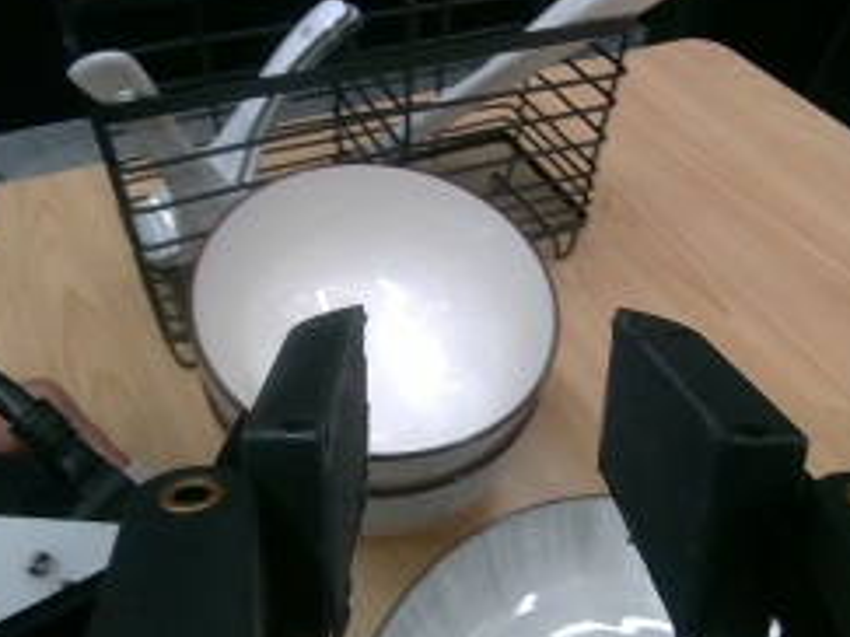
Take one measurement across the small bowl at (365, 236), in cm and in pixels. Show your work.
Actual span ≈ 11.5 cm
Edges: (232, 214), (515, 436)
Span in pixels = √((515 - 232)² + (436 - 214)²) = 360 px
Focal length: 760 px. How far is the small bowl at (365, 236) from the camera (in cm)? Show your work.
Distance from the camera = focal length · actual span / span in pixels = 760 · 11.5 / 360 = 24.3 cm
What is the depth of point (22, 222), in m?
0.386
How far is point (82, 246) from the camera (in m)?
0.376
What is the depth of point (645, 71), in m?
0.528
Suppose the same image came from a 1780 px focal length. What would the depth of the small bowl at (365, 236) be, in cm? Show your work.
Distance from the camera = focal length · actual span / span in pixels = 1780 · 11.5 / 360 = 56.9 cm
